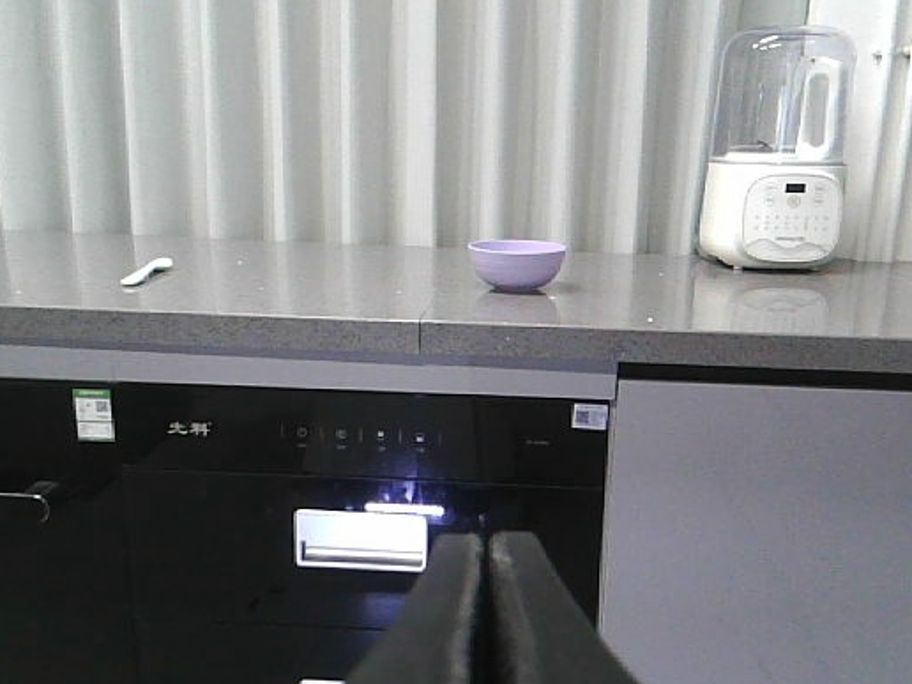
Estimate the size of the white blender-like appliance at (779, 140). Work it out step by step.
Physical size ≈ 36.6 cm
Edge pixels: (765, 267), (792, 27)
Size in pixels = √((792 − 765)² + (267 − 27)²) = 242 px
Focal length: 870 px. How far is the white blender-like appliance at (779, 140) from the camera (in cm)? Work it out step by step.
Distance from the camera = focal length × physical size ÷ size in pixels = 870 × 36.6 ÷ 242 = 131.6 cm
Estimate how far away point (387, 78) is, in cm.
159.2
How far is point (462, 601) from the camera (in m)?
0.10
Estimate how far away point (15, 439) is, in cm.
110.3
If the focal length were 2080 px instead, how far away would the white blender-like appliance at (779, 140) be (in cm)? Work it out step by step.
Distance from the camera = focal length × physical size ÷ size in pixels = 2080 × 36.6 ÷ 242 = 314.6 cm
